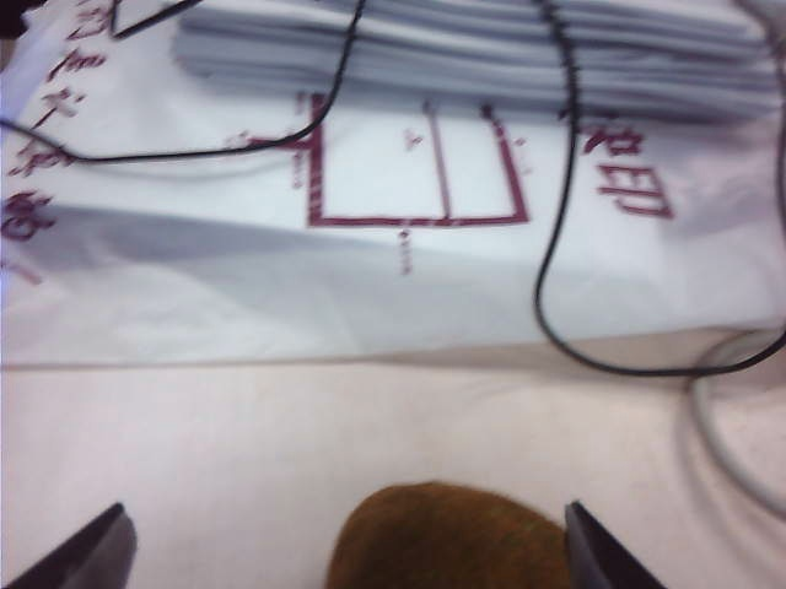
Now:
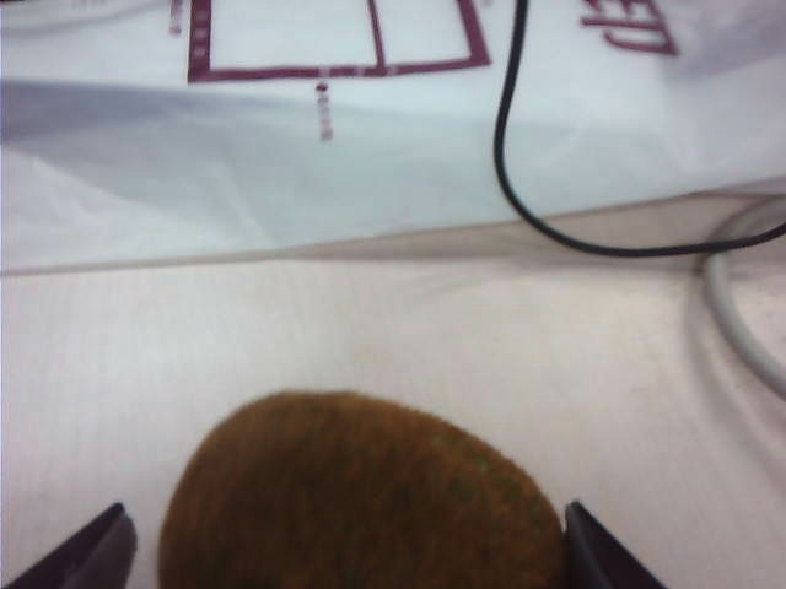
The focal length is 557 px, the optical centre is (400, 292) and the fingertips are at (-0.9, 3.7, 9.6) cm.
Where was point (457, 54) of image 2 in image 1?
[505, 212]
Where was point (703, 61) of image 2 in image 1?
[693, 224]
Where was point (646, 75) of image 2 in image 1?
[648, 234]
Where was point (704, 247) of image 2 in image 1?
[693, 371]
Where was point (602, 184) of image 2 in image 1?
[613, 319]
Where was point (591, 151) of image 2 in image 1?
[605, 293]
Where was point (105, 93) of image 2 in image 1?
[243, 231]
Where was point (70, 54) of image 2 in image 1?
[218, 199]
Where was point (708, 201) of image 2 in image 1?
[697, 332]
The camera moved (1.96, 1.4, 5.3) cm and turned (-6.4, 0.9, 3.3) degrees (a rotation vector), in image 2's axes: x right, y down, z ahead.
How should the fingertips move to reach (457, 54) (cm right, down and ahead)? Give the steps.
In image 1: (505, 212)
Lens distortion: small
With the camera's turn undone = (505, 212) rotated by (6.4, -0.9, -3.3) degrees = (492, 142)
Parallax in y = 142 - 54 = 88 px
Pixels from centre = 142 - 292 = -150 px
Depth = (focal length · move down - pixels from centre · move ahead) / parallax = (557 · 1.4 - (-150) · 5.3) / 88 = (779.8 - (-795)) / 88 = 1574.8 / 88 = 17.9 cm
Right of the camera = (x - centre x) · depth / focal length = (457 - 400) · 17.9 / 557 = 1.8 cm
Down from the camera = (y - centre y) · depth / focal length = (54 - 292) · 17.9 / 557 = -7.6 cm
From the fingertips = (right, down, depth) - fingertips = (1.8, -7.6, 17.9) - (-0.9, 3.7, 9.6) = (2.7, -11.3, 8.3) cm
If I closed now, would that point be between the fingertips? no
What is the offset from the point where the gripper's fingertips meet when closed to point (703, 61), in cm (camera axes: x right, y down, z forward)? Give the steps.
In image 1: (693, 224)
Lens distortion: small
With the camera's turn undone = (693, 224) rotated by (6.4, -0.9, -3.3) degrees = (682, 144)
Parallax in y = 144 - 61 = 83 px
Pixels from centre = 144 - 292 = -148 px
Depth = (focal length · move down - pixels from centre · move ahead) / parallax = (557 · 1.4 - (-148) · 5.3) / 83 = (779.8 - (-784.4)) / 83 = 1564.2 / 83 = 18.8 cm
Right of the camera = (x - centre x) · depth / focal length = (703 - 400) · 18.8 / 557 = 10.2 cm
Down from the camera = (y - centre y) · depth / focal length = (61 - 292) · 18.8 / 557 = -7.8 cm
From the fingertips = (right, down, depth) - fingertips = (10.2, -7.8, 18.8) - (-0.9, 3.7, 9.6) = (11.1, -11.5, 9.2) cm
If I closed now, would that point be between the fingertips? no
